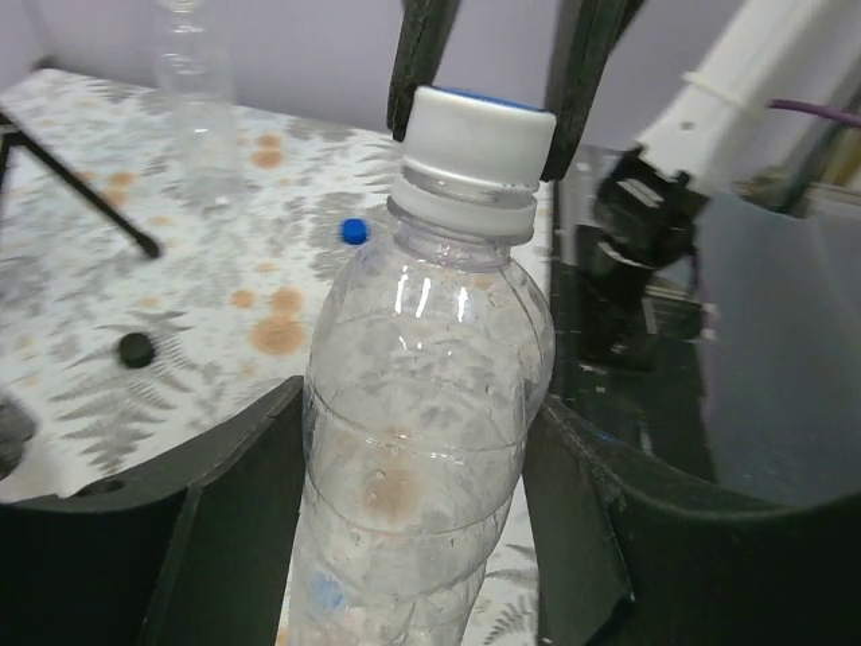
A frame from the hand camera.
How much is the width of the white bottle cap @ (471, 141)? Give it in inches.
1.1 in

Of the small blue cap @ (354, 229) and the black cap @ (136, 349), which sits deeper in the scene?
the small blue cap

